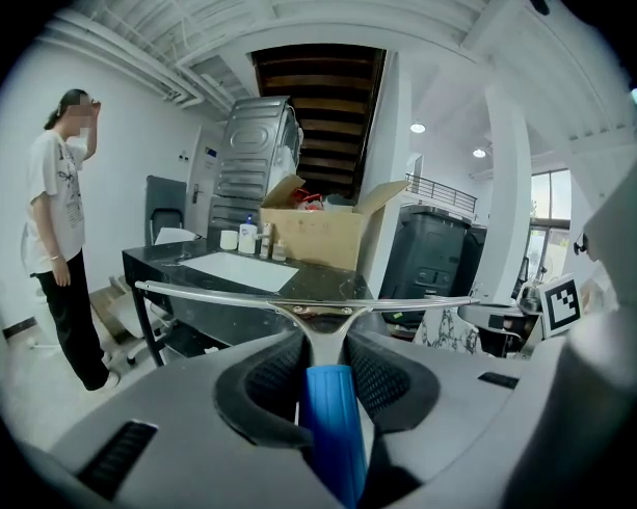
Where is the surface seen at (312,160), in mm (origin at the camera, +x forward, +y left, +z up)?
(2261, 104, 1481)

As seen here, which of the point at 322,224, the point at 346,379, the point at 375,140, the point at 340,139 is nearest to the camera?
the point at 346,379

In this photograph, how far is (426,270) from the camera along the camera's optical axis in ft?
3.366

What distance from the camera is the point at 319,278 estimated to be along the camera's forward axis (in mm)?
599

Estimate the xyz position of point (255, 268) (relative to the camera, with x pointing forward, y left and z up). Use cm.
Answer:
(59.2, 24.8, -5.5)

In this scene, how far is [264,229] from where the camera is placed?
2.522 ft

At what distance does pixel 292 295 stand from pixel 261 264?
0.991 feet

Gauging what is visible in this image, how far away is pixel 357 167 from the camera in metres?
2.208

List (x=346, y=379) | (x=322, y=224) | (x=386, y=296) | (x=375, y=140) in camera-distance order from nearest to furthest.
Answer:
(x=346, y=379)
(x=322, y=224)
(x=386, y=296)
(x=375, y=140)

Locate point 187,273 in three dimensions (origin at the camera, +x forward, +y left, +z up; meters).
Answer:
(0.414, 0.413, -0.059)

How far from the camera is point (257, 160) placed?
3.322ft

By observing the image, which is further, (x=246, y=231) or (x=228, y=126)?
(x=228, y=126)

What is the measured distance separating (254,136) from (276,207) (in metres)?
0.601

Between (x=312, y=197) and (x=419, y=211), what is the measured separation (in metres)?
0.788

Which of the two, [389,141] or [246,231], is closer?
[246,231]

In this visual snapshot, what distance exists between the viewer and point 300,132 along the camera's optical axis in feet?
4.481

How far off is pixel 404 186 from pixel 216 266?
2.856ft

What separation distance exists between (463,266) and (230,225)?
1.961 m

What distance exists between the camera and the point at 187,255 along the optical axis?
582 mm

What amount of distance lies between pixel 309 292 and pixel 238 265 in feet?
1.082

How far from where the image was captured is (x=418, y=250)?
1030 millimetres

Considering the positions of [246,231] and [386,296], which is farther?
[386,296]

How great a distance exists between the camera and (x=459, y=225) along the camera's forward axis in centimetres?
96.3
